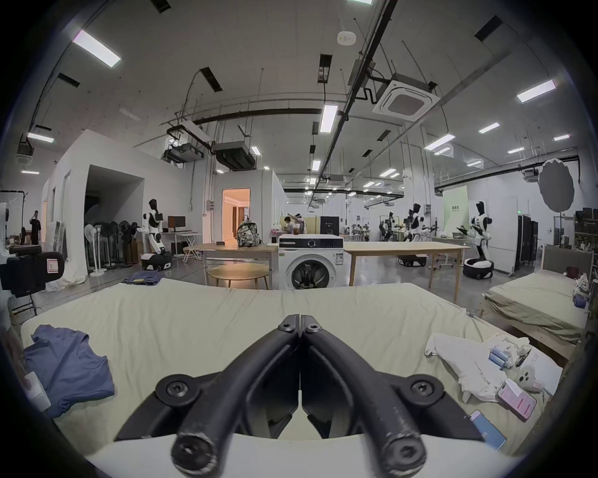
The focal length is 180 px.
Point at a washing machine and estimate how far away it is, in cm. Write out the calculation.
Position in the image: (310, 259)
Endpoints: (278, 262), (343, 262)
Size in the image = 343 - 278 = 65 px
Real size: about 57.8 cm
Distance = focal length * real size / size in the image = 180 * 57.8 / 65 = 160.1 cm
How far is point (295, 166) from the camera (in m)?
8.600
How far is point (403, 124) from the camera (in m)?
5.360
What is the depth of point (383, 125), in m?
5.789
